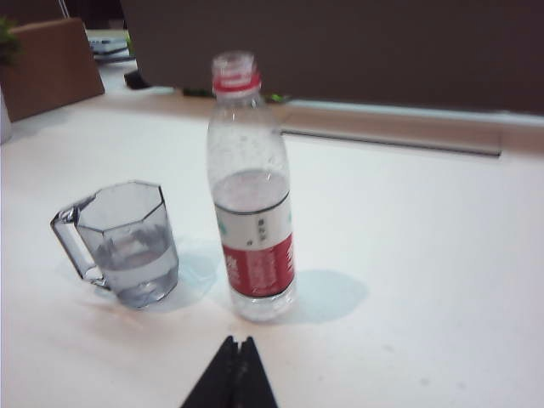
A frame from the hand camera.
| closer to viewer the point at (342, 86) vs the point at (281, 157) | the point at (281, 157) |
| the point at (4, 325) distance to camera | 38.1 centimetres |
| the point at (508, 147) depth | 58.6 centimetres |
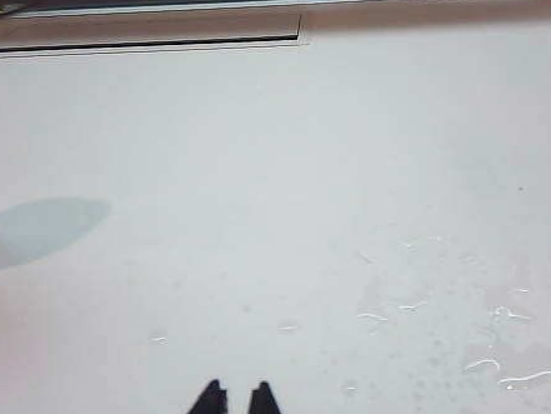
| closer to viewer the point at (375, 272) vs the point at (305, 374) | the point at (305, 374) |
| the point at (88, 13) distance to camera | 77.6 centimetres |
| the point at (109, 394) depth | 26.8 centimetres |
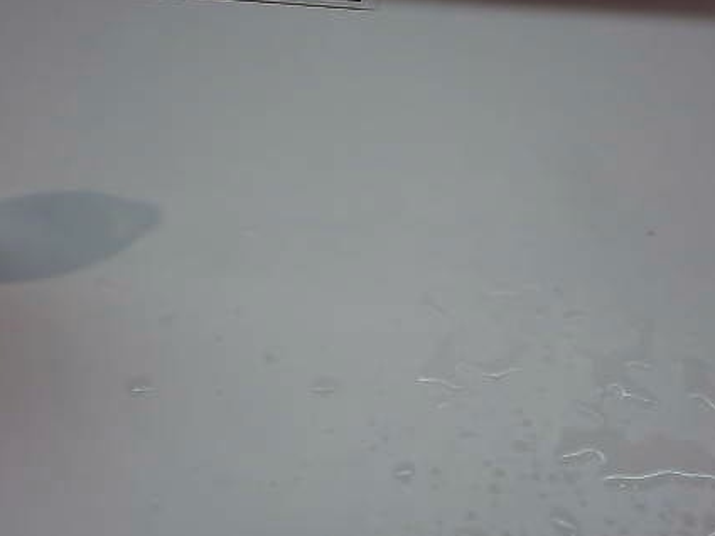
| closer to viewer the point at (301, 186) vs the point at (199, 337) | the point at (199, 337) |
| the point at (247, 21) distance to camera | 56.9 centimetres |
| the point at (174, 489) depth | 24.2 centimetres |
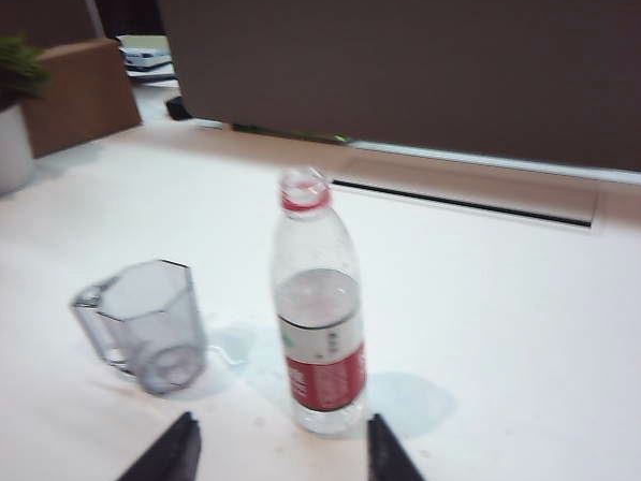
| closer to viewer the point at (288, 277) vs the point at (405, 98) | the point at (288, 277) |
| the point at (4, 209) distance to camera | 80.7 centimetres |
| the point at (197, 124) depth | 105.2 centimetres |
